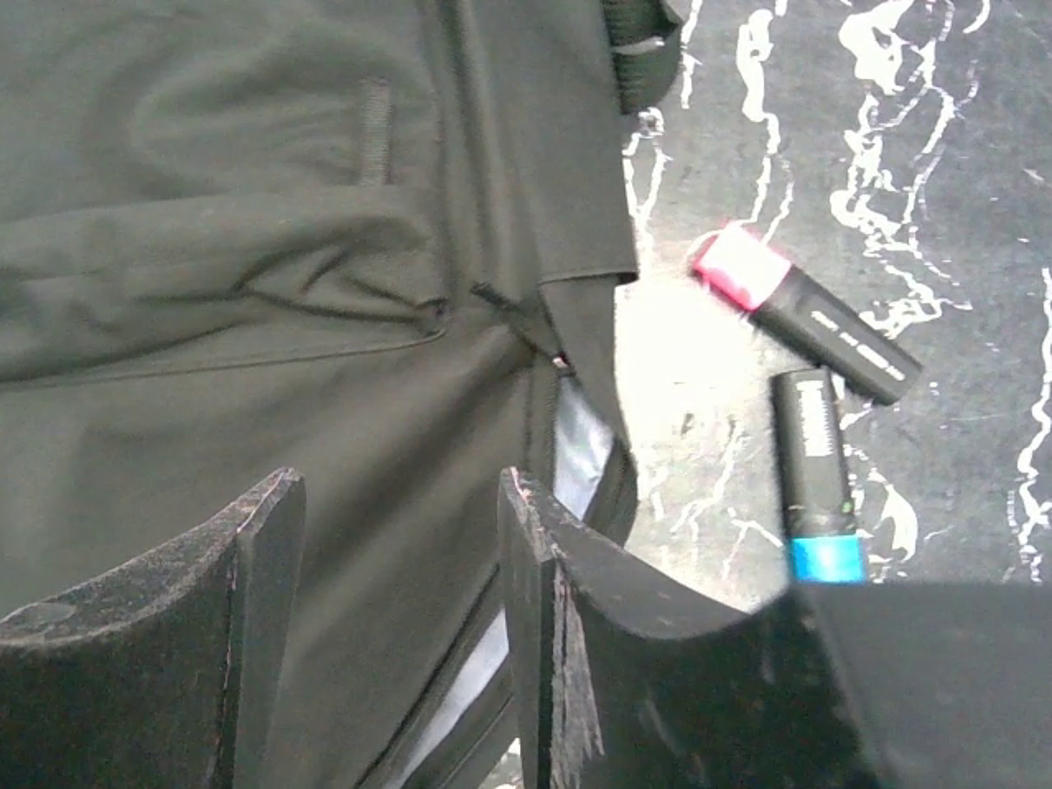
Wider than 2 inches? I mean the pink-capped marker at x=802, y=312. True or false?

false

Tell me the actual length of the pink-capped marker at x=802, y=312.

4.3 inches

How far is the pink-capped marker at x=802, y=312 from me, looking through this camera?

12.3 inches

